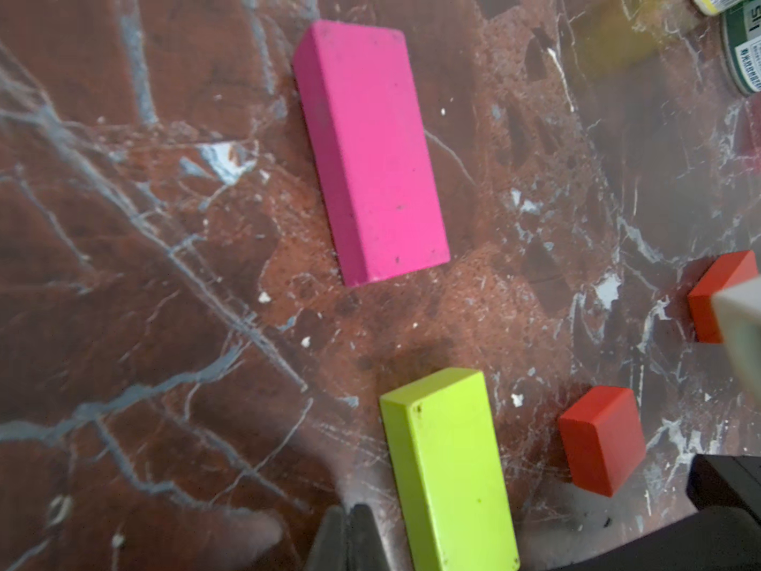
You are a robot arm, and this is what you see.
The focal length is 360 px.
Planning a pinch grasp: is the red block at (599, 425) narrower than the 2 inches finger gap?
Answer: yep
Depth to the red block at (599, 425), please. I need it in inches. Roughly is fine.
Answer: Depth: 5 inches.
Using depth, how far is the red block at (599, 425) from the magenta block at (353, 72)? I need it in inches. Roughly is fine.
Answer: Estimated: 6 inches.
